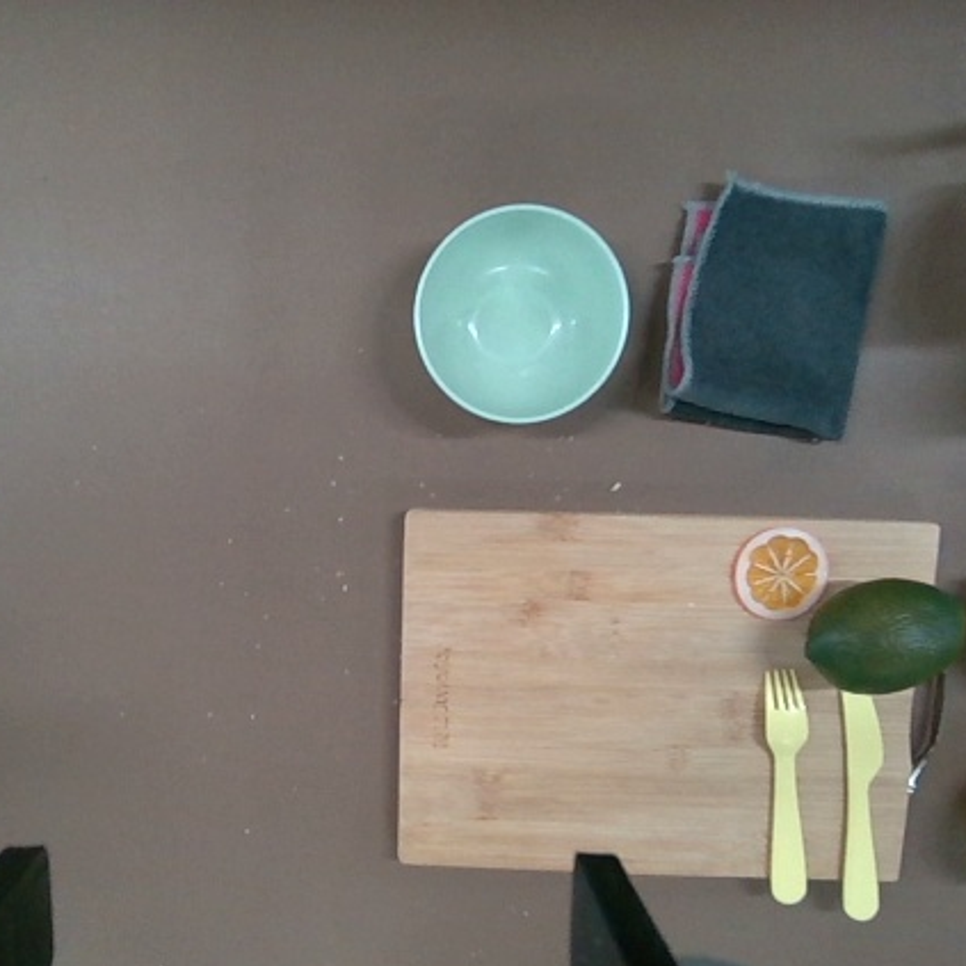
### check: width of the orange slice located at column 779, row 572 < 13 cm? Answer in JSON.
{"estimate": true}

